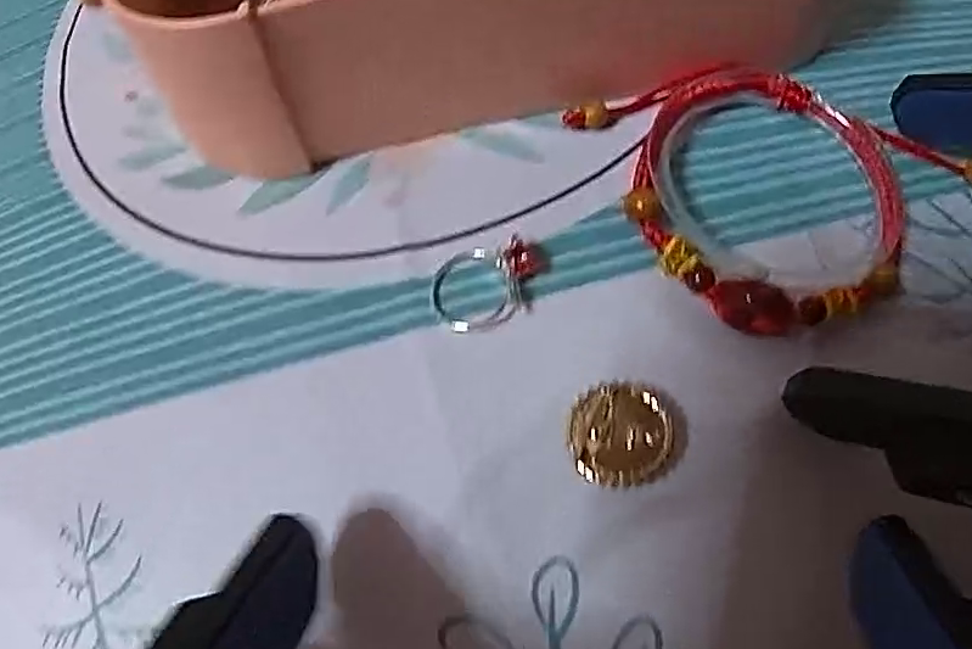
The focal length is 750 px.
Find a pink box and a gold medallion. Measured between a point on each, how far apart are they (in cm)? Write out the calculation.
Pink box: pixel (533, 38), depth ≈ 14.1 cm
Gold medallion: pixel (623, 431), depth ≈ 13.4 cm
Offset across the image ≈ 7.8 cm
Depth offset = 14.1 - 13.4 = 0.7 cm
Straight-line distance = sqrt(offset across the image^2 + depth offset^2) = sqrt(7.8^2 + 0.7^2) = 7.8 cm
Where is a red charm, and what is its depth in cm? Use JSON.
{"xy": [486, 287], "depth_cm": 14.6}
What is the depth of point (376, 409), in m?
0.136
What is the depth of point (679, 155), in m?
0.161
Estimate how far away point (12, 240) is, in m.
0.146
